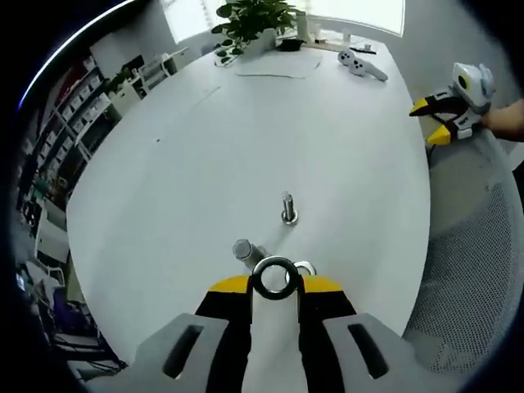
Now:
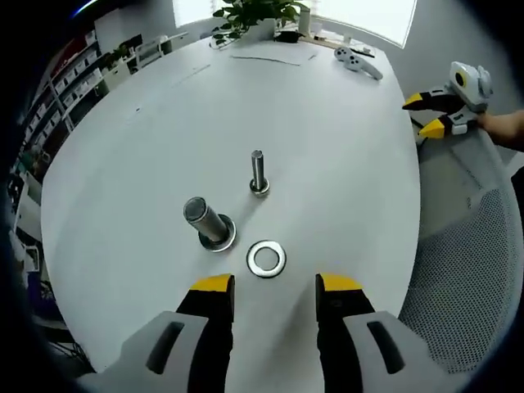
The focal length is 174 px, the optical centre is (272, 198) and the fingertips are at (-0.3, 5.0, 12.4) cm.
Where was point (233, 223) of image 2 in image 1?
[268, 249]
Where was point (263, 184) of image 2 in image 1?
[292, 215]
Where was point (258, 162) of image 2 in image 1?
[288, 203]
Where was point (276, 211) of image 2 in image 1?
[303, 234]
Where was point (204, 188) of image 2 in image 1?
[234, 216]
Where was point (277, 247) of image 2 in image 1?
[308, 265]
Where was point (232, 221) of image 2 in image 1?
[267, 248]
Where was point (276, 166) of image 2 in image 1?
[296, 187]
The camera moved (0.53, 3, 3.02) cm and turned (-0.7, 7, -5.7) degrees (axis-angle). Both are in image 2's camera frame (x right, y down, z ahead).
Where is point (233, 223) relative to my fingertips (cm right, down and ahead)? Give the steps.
Match in image 1: (268, 249)
Lens distortion: small
Corrected for the turn = (268, 249) rotated by (0.7, -7, 5.7) degrees = (242, 246)
Shift in y = 246 - 223 = 23 px
Pixels from centre = 246 - 198 = 48 px
Depth = (focal length * move down - pixels from centre * move ahead) / shift = (174 * 3 - 48 * 3.02) / 23 = (522 - 144.96) / 23 = 377.04 / 23 = 16.4 cm
Right of the camera = (x - centre x) * depth / focal length = (233 - 272) * 16.4 / 174 = -3.7 cm
Down from the camera = (y - centre y) * depth / focal length = (223 - 198) * 16.4 / 174 = 2.4 cm
From the fingertips = (right, down, depth) - fingertips = (-3.7, 2.4, 16.4) - (-0.3, 5.0, 12.4) = (-3.4, -2.6, 4.0) cm
Would closing now pinch that exact spot? no
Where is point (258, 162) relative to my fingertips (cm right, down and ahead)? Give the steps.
Match in image 1: (288, 203)
Lens distortion: small
Corrected for the turn = (288, 203) rotated by (0.7, -7, 5.7) degrees = (266, 201)
Shift in y = 201 - 162 = 39 px
Pixels from centre = 201 - 198 = 3 px
Depth = (focal length * move down - pixels from centre * move ahead) / shift = (174 * 3 - 3 * 3.02) / 39 = (522 - 9.06) / 39 = 512.94 / 39 = 13.2 cm
Right of the camera = (x - centre x) * depth / focal length = (258 - 272) * 13.2 / 174 = -1.1 cm
Down from the camera = (y - centre y) * depth / focal length = (162 - 198) * 13.2 / 174 = -2.7 cm
From the fingertips = (right, down, depth) - fingertips = (-1.1, -2.7, 13.2) - (-0.3, 5.0, 12.4) = (-0.8, -7.7, 0.8) cm
Would closing now pinch that exact spot? no
